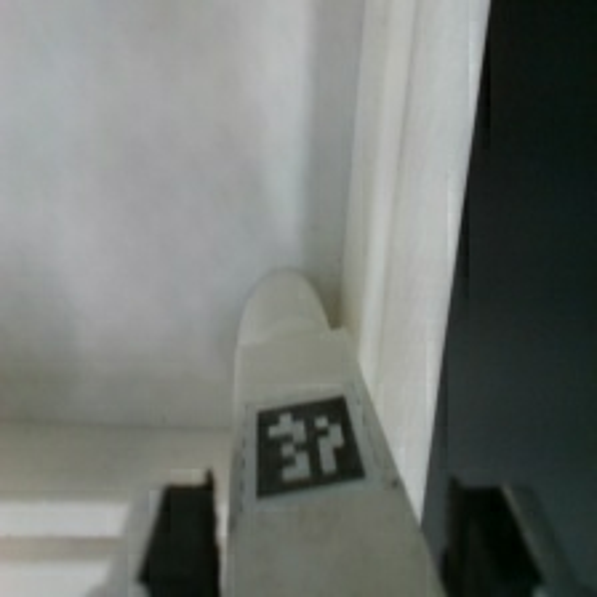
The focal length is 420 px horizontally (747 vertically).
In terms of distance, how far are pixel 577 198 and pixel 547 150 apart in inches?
0.73

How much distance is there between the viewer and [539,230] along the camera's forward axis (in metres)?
0.16

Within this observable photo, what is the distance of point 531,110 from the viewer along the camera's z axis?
0.15 metres

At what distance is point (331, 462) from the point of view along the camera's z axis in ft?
0.28

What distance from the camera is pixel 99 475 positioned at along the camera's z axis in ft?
0.44

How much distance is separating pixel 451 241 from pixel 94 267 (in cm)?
11.4

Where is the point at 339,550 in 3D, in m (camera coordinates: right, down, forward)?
(0.006, 0.023, 0.069)

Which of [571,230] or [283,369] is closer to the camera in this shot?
[283,369]

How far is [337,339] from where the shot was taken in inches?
4.62

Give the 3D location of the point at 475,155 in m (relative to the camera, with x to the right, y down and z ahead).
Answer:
(0.063, -0.028, 0.154)

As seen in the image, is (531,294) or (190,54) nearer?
(190,54)

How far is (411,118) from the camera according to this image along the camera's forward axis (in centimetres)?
12.0

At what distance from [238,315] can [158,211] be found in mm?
33

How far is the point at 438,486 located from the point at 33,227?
0.16 metres

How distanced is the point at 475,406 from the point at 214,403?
0.346 ft

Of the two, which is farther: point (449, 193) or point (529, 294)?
point (529, 294)

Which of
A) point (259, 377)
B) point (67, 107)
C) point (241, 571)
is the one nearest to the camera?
point (241, 571)

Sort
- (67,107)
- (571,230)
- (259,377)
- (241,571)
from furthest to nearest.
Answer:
(571,230) > (67,107) > (259,377) > (241,571)

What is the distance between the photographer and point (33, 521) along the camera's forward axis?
0.407 ft

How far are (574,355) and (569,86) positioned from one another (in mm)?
64

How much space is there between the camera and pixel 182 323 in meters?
0.15

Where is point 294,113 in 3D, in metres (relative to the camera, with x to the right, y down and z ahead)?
(-0.003, -0.034, 0.140)

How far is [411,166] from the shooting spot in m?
0.12
